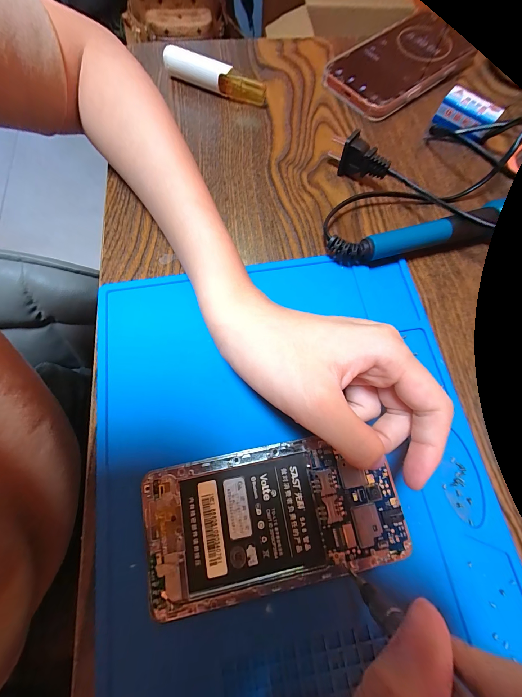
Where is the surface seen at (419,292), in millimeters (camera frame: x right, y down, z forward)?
(120, -42, 199)

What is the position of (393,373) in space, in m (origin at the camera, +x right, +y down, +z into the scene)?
(0.060, 0.011, 0.118)

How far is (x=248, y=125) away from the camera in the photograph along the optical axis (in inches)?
10.27

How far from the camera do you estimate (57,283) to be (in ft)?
1.236

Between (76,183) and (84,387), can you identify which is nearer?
(84,387)

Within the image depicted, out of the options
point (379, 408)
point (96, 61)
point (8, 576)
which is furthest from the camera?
point (8, 576)

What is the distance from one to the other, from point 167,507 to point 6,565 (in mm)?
186

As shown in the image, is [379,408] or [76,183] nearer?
[379,408]

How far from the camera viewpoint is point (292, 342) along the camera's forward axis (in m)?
0.122

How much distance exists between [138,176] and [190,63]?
168mm

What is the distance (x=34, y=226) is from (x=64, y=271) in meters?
1.343

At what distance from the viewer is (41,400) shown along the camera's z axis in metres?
0.222

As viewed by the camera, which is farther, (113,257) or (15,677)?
(15,677)

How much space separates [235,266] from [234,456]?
0.360 ft

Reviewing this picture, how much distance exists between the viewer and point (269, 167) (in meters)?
0.231

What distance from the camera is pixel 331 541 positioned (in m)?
0.142

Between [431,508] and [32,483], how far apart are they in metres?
0.314

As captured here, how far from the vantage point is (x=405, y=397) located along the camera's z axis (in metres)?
0.122

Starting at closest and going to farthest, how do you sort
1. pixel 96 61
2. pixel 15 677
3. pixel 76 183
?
pixel 96 61
pixel 15 677
pixel 76 183

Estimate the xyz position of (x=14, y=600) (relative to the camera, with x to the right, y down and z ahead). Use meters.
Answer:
(-0.196, 0.201, 0.209)

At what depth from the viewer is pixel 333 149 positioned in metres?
0.231

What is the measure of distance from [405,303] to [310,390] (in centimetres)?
13.2

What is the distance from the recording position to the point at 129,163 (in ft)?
0.588
